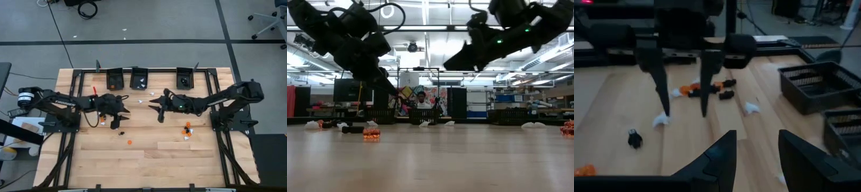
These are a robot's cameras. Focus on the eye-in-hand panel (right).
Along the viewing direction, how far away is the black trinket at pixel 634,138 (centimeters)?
Approximately 29 cm
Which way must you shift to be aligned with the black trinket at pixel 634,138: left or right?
Left
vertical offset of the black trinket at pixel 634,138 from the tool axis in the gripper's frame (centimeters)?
9 cm down
